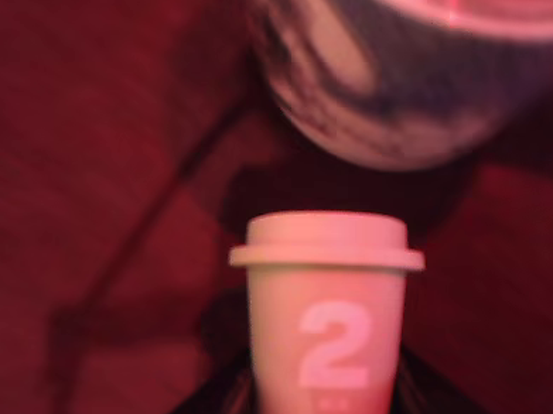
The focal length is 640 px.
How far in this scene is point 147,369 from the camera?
5.92 inches

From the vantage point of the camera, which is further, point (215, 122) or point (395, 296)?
point (215, 122)

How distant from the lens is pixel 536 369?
0.154 meters

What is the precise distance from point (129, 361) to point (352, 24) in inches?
3.72

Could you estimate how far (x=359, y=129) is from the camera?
14.0cm

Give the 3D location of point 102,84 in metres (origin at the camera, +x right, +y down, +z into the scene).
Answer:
(-0.045, -0.032, 0.167)

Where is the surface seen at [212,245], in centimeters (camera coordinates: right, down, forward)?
(-1.6, 1.0, 15.8)

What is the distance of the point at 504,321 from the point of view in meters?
0.157

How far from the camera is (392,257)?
108 millimetres

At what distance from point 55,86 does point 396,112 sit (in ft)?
0.298

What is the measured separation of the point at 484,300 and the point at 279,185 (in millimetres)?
59

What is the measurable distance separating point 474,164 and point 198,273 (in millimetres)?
77

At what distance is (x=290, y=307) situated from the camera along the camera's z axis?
10.9cm

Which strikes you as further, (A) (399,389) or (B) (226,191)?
(B) (226,191)

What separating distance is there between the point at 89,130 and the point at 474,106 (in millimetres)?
95

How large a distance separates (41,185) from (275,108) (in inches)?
2.42

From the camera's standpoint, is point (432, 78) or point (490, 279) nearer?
point (432, 78)

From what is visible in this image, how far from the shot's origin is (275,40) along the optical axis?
132mm

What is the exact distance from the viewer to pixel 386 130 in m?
0.135

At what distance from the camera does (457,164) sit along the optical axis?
0.166 metres

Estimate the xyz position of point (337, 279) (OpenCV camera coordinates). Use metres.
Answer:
(0.010, 0.012, 0.107)
